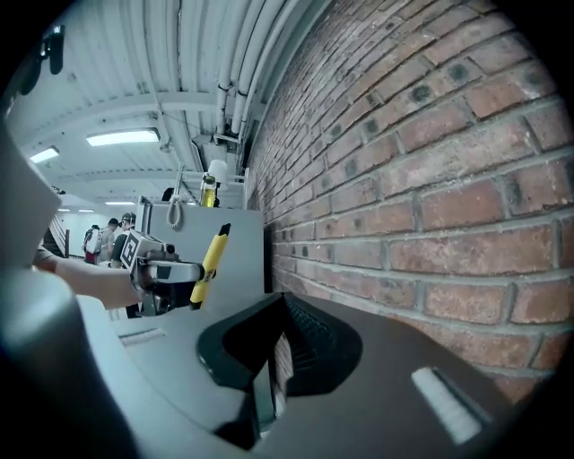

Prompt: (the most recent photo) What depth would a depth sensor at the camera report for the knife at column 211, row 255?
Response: 19.1 cm

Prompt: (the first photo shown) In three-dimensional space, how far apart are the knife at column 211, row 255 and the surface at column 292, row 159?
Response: 47.4 cm

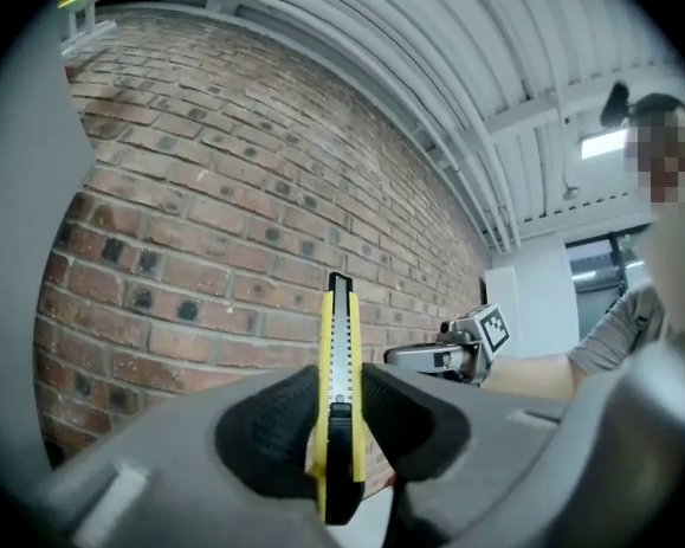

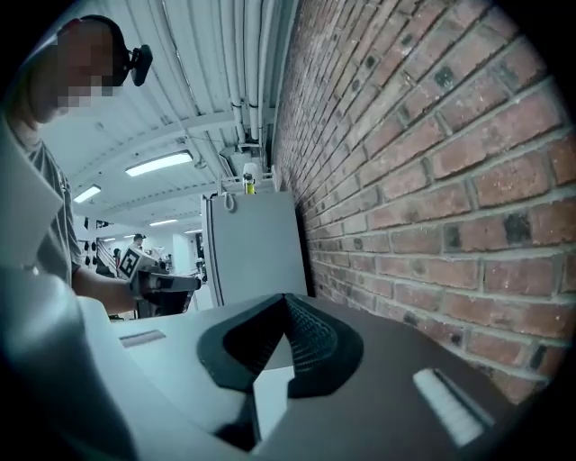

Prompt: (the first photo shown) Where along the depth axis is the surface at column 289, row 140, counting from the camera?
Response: 54.8 cm

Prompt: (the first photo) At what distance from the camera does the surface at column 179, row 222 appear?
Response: 45.2 cm

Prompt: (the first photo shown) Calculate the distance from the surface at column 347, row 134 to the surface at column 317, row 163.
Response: 12.4 cm

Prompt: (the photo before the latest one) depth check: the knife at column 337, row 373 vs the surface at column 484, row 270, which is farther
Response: the surface at column 484, row 270

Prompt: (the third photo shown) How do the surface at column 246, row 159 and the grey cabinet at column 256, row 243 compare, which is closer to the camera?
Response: the grey cabinet at column 256, row 243

